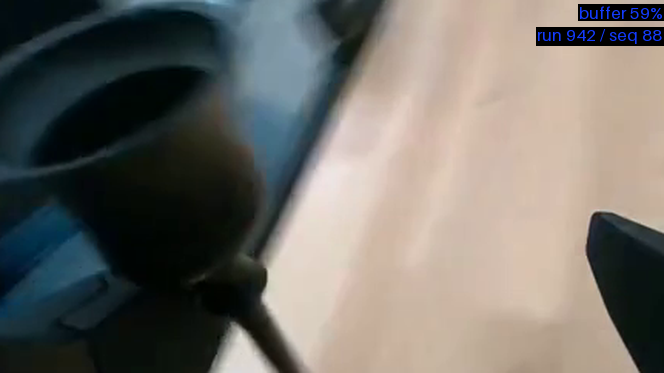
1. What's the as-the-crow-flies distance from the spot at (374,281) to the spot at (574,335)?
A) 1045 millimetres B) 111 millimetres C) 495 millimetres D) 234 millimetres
B
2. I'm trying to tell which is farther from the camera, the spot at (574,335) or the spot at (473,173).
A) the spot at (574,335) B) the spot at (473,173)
B
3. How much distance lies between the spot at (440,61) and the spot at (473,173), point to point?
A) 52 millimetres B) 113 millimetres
B
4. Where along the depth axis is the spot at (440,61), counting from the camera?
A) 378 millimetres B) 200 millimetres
A
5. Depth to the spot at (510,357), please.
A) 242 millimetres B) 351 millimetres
A
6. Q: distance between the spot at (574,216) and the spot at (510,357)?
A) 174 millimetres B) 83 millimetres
B
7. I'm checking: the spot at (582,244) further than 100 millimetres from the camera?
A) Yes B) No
A
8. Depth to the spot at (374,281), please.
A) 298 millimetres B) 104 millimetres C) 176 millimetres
A
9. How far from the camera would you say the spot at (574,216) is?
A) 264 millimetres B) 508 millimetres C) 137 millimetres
A
